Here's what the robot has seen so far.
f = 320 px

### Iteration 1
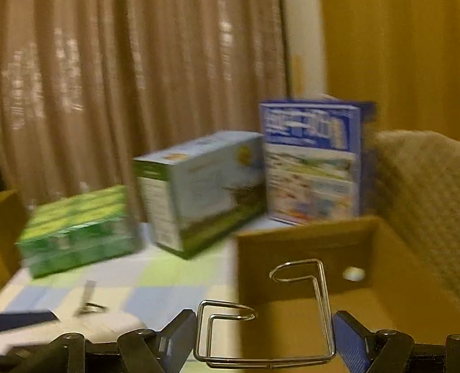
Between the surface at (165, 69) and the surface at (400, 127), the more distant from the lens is the surface at (165, 69).
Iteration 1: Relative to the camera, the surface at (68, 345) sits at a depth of 0.08 m.
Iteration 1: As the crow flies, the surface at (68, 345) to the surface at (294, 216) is 0.68 m.

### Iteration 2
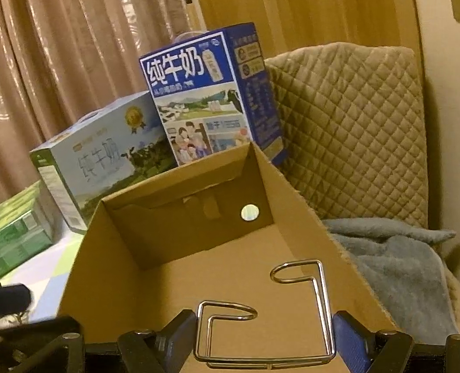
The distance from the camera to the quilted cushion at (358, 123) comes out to 0.68 m.
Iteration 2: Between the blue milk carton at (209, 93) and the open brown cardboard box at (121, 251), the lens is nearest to the open brown cardboard box.

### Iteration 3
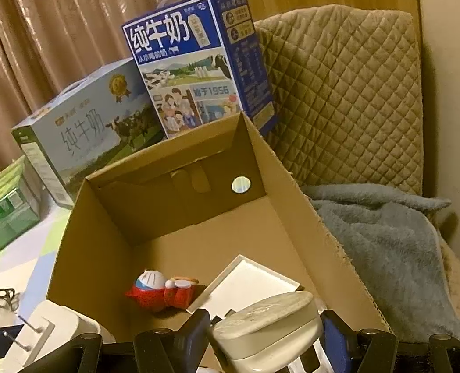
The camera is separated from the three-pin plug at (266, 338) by 0.11 m.
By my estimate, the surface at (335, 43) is 0.60 m from the camera.
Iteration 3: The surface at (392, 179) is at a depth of 0.74 m.
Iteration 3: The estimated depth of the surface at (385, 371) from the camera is 0.06 m.
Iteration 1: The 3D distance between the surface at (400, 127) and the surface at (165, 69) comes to 1.20 m.
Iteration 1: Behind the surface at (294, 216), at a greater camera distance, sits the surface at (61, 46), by 0.76 m.
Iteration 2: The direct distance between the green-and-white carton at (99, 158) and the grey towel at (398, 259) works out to 0.63 m.
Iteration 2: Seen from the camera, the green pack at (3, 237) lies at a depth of 0.58 m.
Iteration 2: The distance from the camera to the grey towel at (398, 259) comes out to 0.60 m.
